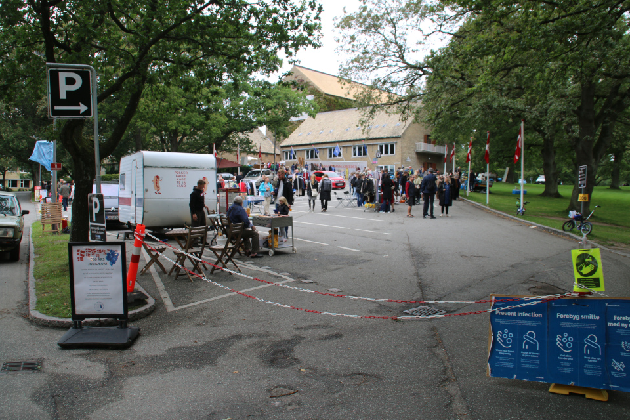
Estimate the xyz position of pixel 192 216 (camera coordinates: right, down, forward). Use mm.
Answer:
(-3285, 167, 11945)

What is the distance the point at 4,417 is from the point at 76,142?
261 inches

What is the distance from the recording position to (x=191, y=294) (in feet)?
25.0

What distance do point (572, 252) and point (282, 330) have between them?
3470mm

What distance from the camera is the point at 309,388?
13.6ft

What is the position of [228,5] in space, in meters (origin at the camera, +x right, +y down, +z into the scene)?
(-2.01, -4.75, 10.34)

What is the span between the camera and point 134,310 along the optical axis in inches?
255

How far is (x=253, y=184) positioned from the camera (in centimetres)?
3020

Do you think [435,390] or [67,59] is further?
[67,59]

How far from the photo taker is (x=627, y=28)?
44.9 feet

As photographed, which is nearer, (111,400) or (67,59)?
(111,400)

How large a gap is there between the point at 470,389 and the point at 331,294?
3257 millimetres

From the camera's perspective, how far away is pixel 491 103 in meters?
21.0

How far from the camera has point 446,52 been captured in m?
14.8

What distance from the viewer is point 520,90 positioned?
2191cm

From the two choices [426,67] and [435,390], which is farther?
[426,67]

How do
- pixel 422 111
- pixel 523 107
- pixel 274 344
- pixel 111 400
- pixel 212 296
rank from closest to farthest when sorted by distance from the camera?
pixel 111 400 → pixel 274 344 → pixel 212 296 → pixel 523 107 → pixel 422 111

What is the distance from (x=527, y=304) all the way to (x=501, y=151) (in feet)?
127

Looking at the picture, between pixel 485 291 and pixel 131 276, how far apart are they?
5.80 m

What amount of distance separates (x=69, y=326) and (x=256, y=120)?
3593cm

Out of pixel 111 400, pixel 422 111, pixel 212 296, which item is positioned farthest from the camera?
pixel 422 111

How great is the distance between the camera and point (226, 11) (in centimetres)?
1023

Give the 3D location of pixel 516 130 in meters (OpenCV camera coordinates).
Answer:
(16.04, -6.31, 35.50)
